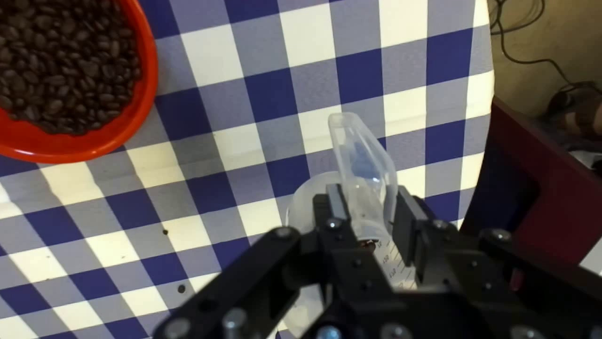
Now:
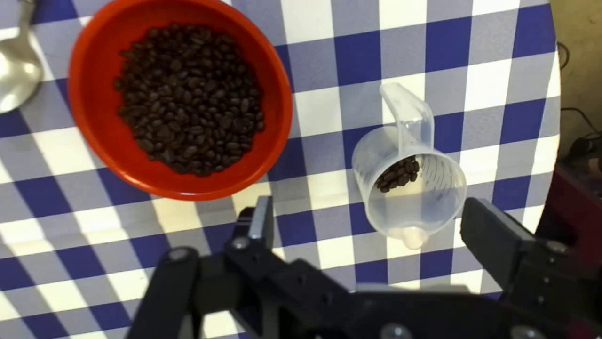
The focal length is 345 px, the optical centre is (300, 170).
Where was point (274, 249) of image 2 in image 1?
[191, 218]
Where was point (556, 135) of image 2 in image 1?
[489, 72]
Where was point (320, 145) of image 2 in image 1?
[222, 96]
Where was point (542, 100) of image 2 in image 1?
[469, 31]
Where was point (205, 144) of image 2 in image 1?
[71, 97]
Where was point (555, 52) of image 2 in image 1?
out of view
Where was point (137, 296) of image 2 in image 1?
[49, 276]
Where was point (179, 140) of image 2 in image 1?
[39, 93]
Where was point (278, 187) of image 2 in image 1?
[181, 147]
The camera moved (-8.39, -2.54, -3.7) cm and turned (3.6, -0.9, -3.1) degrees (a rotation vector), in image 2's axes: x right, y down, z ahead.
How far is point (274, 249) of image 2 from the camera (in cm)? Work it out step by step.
Same point in image 1: (191, 218)
Lens distortion: small
Without the rotation = (191, 218) rotated by (-3.6, 0.9, 3.1) degrees = (193, 234)
Disparity in x = 193 − 274 = -81 px
Pixels from centre = 193 − 300 = -107 px
Depth = (focal length × move right − pixels from centre × move ahead) / disparity = (345 × (-8.39) − (-107) × (-3.7)) / (-81) = (-2894.55 − 395.9) / (-81) = -3290.45 / (-81) = 40.6 cm
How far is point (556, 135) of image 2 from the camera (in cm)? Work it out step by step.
Same point in image 1: (489, 72)
Lens distortion: small
Without the rotation = (489, 72) rotated by (-3.6, 0.9, 3.1) degrees = (498, 105)
Disparity in x = 498 − 556 = -58 px
Pixels from centre = 498 − 300 = 198 px
Depth = (focal length × move right − pixels from centre × move ahead) / disparity = (345 × (-8.39) − 198 × (-3.7)) / (-58) = (-2894.55 − (-732.6)) / (-58) = -2161.95 / (-58) = 37.3 cm
